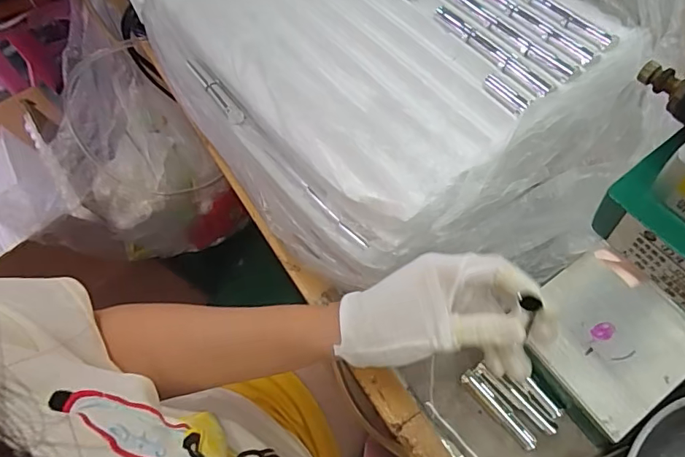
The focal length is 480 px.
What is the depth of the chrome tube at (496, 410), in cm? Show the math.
Opposite edges: (467, 370), (535, 447)
Real span ~ 8.8 cm
Span in the image = sqrt((535 - 467)**2 + (447 - 370)**2) = 103 px
Distance from the camera = focal length * real span / span in the image = 480 * 8.8 / 103 = 41.0 cm
